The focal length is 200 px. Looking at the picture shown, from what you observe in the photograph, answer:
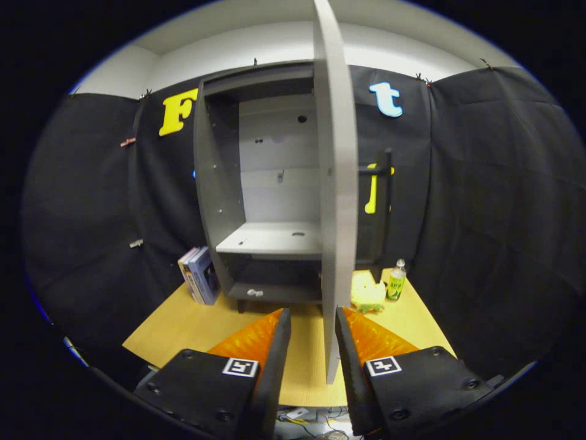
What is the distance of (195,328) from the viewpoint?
562 mm

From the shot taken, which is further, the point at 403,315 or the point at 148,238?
the point at 148,238

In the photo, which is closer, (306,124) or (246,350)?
(246,350)

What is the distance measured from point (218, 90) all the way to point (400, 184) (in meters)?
1.01

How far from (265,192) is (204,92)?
1.612ft

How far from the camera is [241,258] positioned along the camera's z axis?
755 millimetres

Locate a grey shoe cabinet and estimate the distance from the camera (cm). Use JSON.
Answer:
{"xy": [259, 195], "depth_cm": 77.6}

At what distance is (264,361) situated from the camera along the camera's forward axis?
0.07 m

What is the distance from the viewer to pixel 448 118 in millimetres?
717

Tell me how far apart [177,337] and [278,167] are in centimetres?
81.7

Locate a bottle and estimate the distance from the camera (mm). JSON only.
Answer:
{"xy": [396, 281], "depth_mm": 590}

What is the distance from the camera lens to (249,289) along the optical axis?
2.069 ft

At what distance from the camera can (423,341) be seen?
15.51 inches

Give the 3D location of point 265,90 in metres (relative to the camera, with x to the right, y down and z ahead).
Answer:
(-0.111, -0.519, 0.554)

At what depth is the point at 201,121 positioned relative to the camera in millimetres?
481

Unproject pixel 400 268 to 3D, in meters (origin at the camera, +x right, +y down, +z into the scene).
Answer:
(0.360, 0.186, 0.585)

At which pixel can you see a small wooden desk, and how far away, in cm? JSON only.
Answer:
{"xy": [186, 330], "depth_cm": 54.7}

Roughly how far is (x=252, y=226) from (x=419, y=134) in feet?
3.44

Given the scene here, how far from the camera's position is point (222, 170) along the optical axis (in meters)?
0.62

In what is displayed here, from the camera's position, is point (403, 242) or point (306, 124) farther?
point (403, 242)
